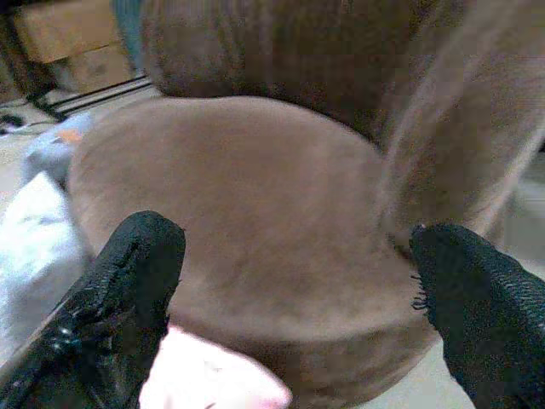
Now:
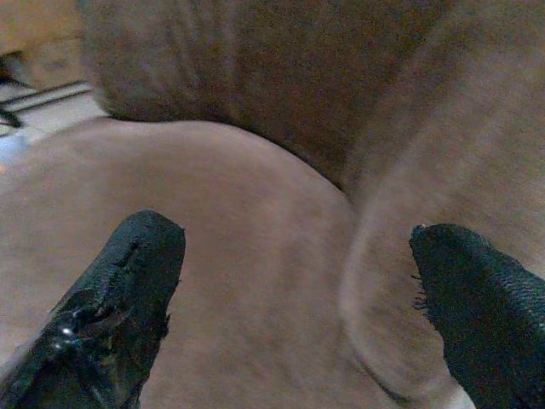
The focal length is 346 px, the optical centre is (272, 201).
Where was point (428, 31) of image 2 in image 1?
out of view
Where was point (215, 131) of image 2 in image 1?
[255, 102]
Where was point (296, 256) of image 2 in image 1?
[336, 182]
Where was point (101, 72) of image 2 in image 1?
[159, 55]
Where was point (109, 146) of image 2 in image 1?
[171, 112]
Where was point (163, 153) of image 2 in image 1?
[217, 116]
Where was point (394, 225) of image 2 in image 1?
[418, 123]
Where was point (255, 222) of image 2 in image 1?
[300, 160]
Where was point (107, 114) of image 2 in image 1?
[162, 94]
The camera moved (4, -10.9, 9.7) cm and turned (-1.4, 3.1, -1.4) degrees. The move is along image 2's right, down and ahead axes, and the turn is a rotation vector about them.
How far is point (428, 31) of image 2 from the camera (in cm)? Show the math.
Same point in image 1: out of view, so can't triangulate
Estimated depth ≈ 41.4 cm
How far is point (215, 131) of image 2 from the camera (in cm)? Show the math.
Same point in image 1: (255, 102)
Lens distortion: small
Corrected for the turn = (255, 102) rotated by (1.4, -3.1, 1.4) degrees = (239, 92)
Parallax in y = 92 − 131 = -39 px
Pixels from centre = 92 − 201 = -109 px
Depth = (focal length × move down − pixels from centre × move ahead) ÷ parallax = (346 × (-10.9) − (-109) × 9.7) ÷ (-39) = (-3771.4 − (-1057.3)) ÷ (-39) = -2714.1 ÷ (-39) = 69.6 cm
